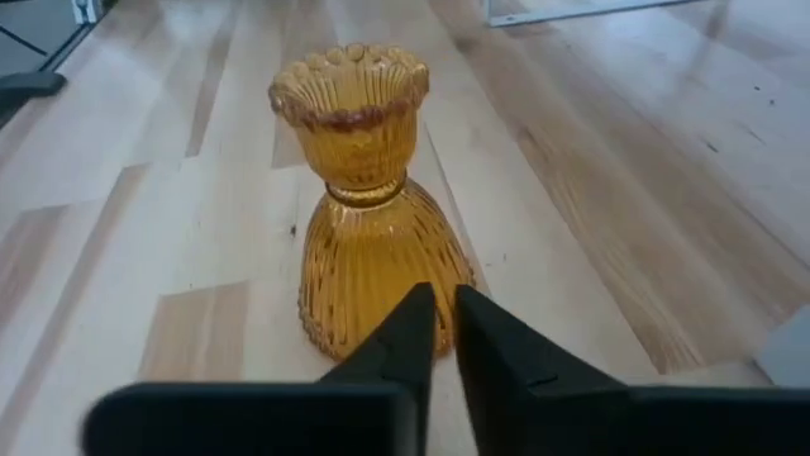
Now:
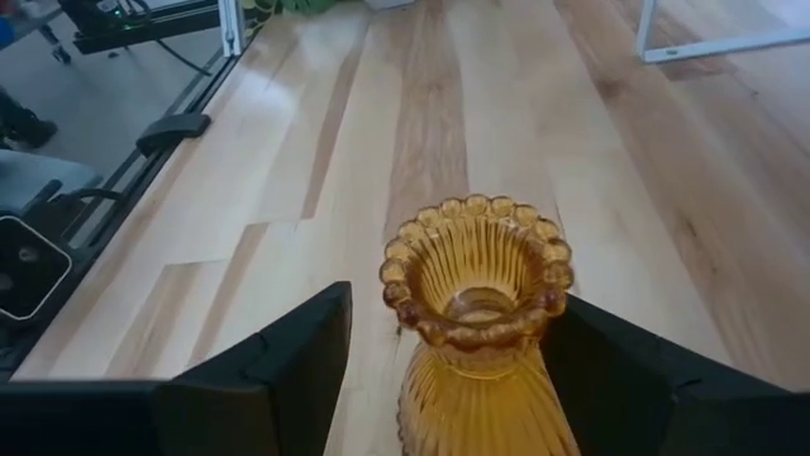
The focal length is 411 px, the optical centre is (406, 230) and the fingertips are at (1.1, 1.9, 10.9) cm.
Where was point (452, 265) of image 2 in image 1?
[334, 97]
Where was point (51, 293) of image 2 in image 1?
out of view
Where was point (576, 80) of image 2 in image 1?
[437, 39]
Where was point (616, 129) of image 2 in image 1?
[471, 71]
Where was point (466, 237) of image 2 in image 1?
[347, 79]
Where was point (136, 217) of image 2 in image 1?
out of view
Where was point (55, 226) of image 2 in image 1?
out of view
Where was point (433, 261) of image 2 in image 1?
[317, 95]
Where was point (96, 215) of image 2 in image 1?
out of view
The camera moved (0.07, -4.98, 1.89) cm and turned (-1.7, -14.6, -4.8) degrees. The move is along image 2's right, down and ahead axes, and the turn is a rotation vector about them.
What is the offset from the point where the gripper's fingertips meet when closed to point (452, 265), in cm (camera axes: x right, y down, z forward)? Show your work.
Match in image 1: (334, 97)
Lens distortion: small
Corrected for the turn = (334, 97) rotated by (1.7, 14.6, 4.8) degrees = (451, 83)
Disparity in y = 83 - 265 = -182 px
Pixels from centre = 83 - 230 = -147 px
Depth = (focal length × move down - pixels from centre × move ahead) / disparity = (411 × (-4.98) - (-147) × 1.89) / (-182) = (-2046.78 - (-277.83)) / (-182) = -1768.95 / (-182) = 9.7 cm
Right of the camera = (x - centre x) × depth / focal length = (452 - 406) × 9.7 / 411 = 1.1 cm
Down from the camera = (y - centre y) × depth / focal length = (265 - 230) × 9.7 / 411 = 0.8 cm
Offset = (right, down, depth) - fingertips = (1.1, 0.8, 9.7) - (1.1, 1.9, 10.9) = (0.0, -1.1, -1.2) cm
Would the fingertips close on that exact spot? maybe
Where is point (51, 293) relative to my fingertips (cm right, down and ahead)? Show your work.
Match in image 1: out of view, so can't triangulate
Depth by eye ≈ 22.0 cm
Right of the camera ≈ -19.3 cm
Down from the camera ≈ 3.4 cm
Offset = (right, down, depth) - fingertips = (-19.3, 3.4, 22.0) - (1.1, 1.9, 10.9) = (-20.4, 1.5, 11.1) cm
Would the fingertips close on that exact spot? no
